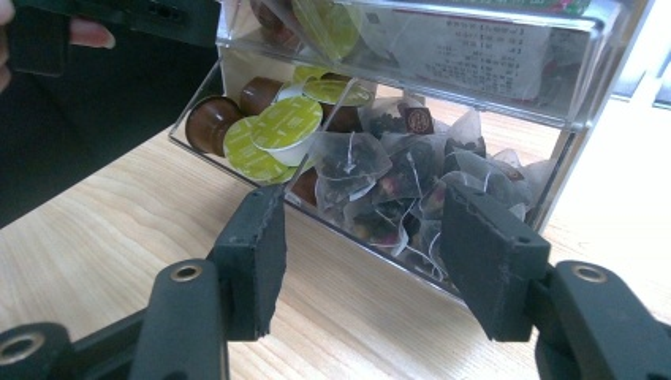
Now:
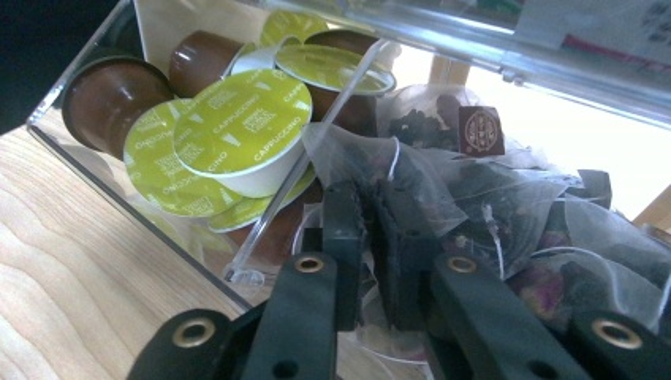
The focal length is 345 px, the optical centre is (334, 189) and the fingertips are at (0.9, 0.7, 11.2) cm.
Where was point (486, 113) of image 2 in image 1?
[421, 110]
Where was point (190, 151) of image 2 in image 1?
[261, 139]
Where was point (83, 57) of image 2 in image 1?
[194, 98]
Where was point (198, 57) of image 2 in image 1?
[257, 92]
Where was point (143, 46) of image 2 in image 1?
[224, 88]
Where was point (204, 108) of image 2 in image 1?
[266, 118]
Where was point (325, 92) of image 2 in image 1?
[329, 106]
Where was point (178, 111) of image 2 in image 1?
[249, 123]
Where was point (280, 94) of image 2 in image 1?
[306, 108]
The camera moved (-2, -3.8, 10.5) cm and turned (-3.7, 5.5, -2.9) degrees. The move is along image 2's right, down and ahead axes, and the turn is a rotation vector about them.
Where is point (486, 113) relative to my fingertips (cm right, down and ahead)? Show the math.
Same point in image 1: (421, 110)
Lens distortion: small
With the camera's turn undone = (421, 110) rotated by (3.7, -5.5, 2.9) degrees = (392, 92)
Disparity in x = 392 - 486 = -94 px
Pixels from centre = 392 - 334 = 58 px
Depth = (focal length · move right - pixels from centre · move ahead) / disparity = (345 · (-2) - 58 · 10.5) / (-94) = (-690 - 609) / (-94) = -1299 / (-94) = 13.8 cm
Right of the camera = (x - centre x) · depth / focal length = (486 - 334) · 13.8 / 345 = 6.1 cm
Down from the camera = (y - centre y) · depth / focal length = (113 - 189) · 13.8 / 345 = -3.0 cm
Offset = (right, down, depth) - fingertips = (6.1, -3.0, 13.8) - (0.9, 0.7, 11.2) = (5.2, -3.7, 2.6) cm
Would the fingertips close on that exact spot? no
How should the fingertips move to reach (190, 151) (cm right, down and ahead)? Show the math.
Same point in image 1: (261, 139)
Lens distortion: small
With the camera's turn undone = (261, 139) rotated by (3.7, -5.5, 2.9) degrees = (228, 110)
Disparity in y = 110 - 151 = -41 px
Pixels from centre = 110 - 189 = -79 px
Depth = (focal length · move down - pixels from centre · move ahead) / disparity = (345 · (-3.8) - (-79) · 10.5) / (-41) = (-1311 - (-829.5)) / (-41) = -481.5 / (-41) = 11.7 cm
Right of the camera = (x - centre x) · depth / focal length = (190 - 334) · 11.7 / 345 = -4.9 cm
Down from the camera = (y - centre y) · depth / focal length = (151 - 189) · 11.7 / 345 = -1.3 cm
Offset = (right, down, depth) - fingertips = (-4.9, -1.3, 11.7) - (0.9, 0.7, 11.2) = (-5.8, -2.0, 0.5) cm
Would the fingertips close on that exact spot? no
